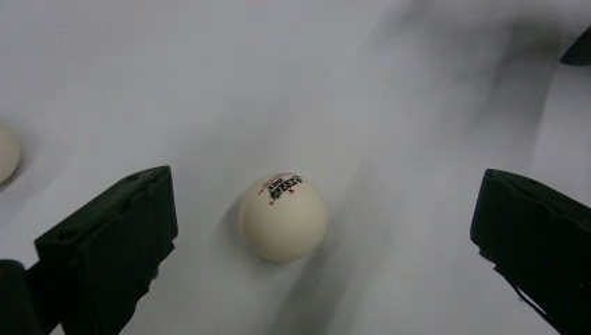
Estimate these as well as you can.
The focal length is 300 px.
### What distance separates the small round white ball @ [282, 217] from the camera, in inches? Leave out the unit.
4.7

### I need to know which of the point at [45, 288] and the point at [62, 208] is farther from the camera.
point at [62, 208]

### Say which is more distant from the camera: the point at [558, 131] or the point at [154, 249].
point at [558, 131]

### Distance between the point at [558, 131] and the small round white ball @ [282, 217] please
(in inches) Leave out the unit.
8.1

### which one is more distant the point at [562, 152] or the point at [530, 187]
point at [562, 152]

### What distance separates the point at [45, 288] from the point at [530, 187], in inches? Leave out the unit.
4.2

